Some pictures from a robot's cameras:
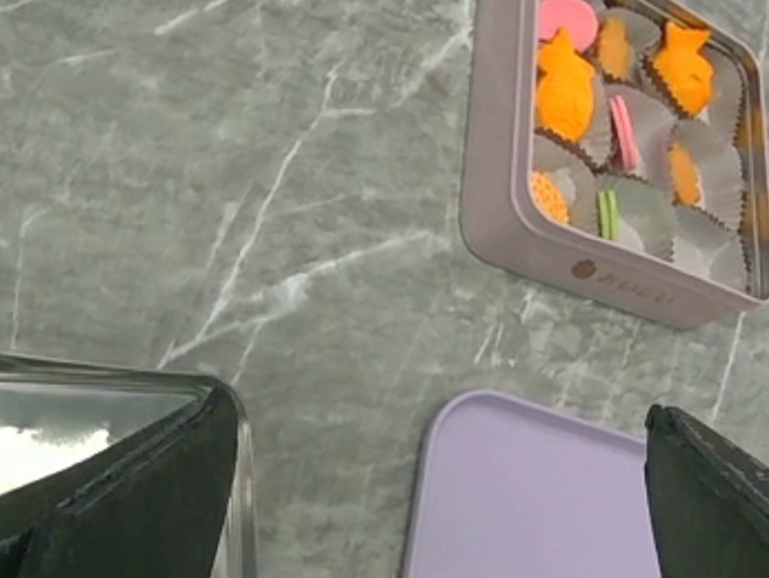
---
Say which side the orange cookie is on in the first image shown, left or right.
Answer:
right
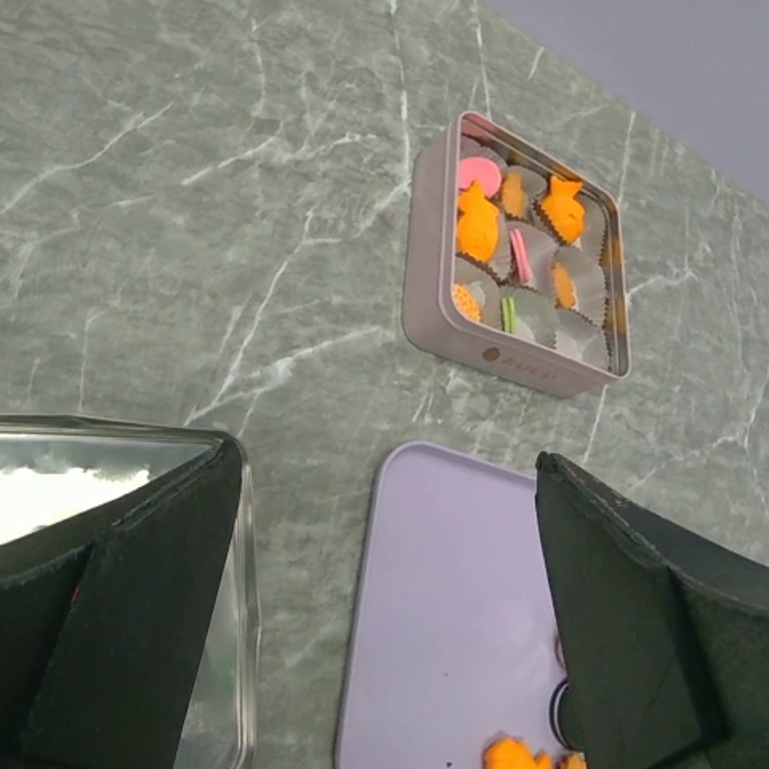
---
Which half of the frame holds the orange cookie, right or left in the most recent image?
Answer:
right
